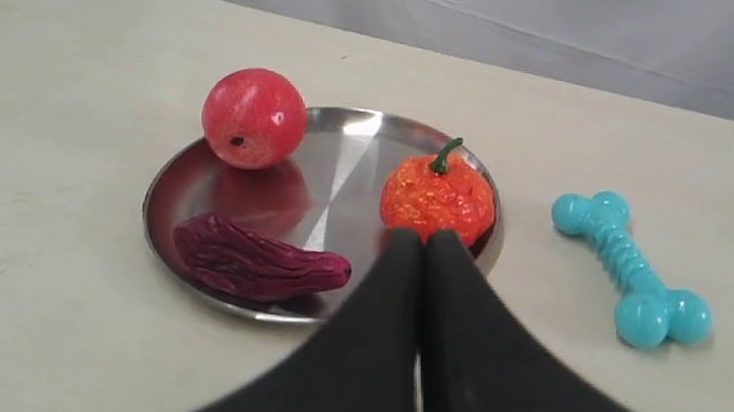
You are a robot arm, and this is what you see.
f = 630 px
- What's the z-distance of the orange pumpkin-like fruit from the camera (centimeters)? Digits only.
= 43.0
- Could you work out the distance between the turquoise bone at (630, 267) and the silver plate at (338, 175) (centimeters)? Digits only.
= 23.6
- What width must the gripper clear to close on the red apple (centimeters)? Digits only.
= 8.1
